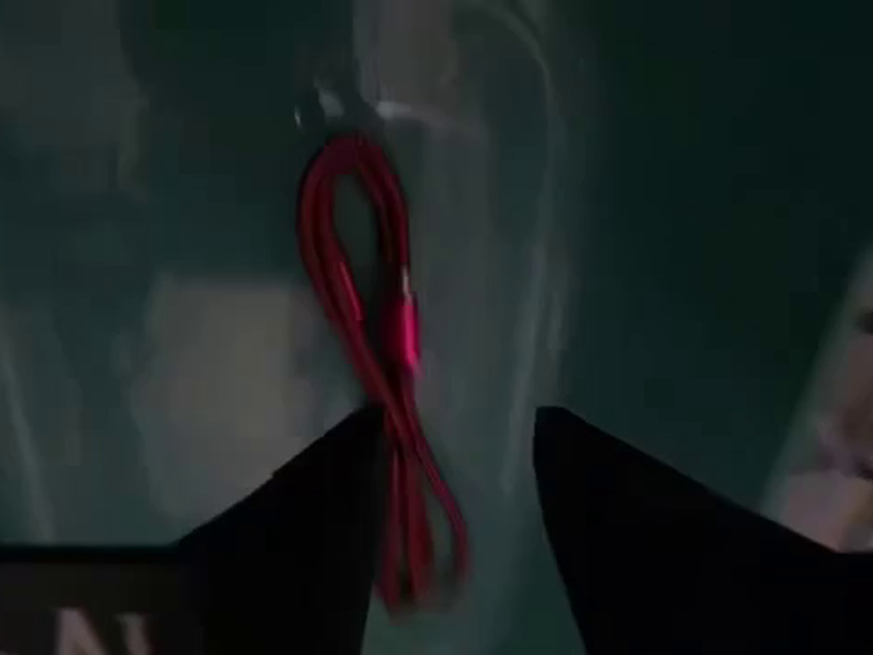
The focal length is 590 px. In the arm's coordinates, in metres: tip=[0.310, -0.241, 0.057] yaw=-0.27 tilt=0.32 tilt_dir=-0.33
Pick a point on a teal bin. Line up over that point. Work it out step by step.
Teal bin: pixel (570, 119)
Spot straight below the gripper: (404, 353)
Gap right in the picture ≈ 0.048 m
Gap up in the picture ≈ 0.054 m
Picture right, in the arm's axes = (cos(yaw), sin(yaw)) = (cos(-0.27), sin(-0.27)) = (0.964, -0.267)
Picture up, in the arm's axes = (-sin(yaw), cos(yaw)) = (0.267, 0.964)
Move = gap right × picture right + gap up × picture up = 0.048 × (0.964, -0.267) + 0.054 × (0.267, 0.964) = (0.061, 0.039) m
Goal = tip + move = (0.310, -0.241) + (0.061, 0.039) = (0.371, -0.202) m
Length of the move = √(0.061² + 0.039²) = 0.072 m
Lined up to begin with (within 0.02 m)? 0.072 ≥ 0.02, so no
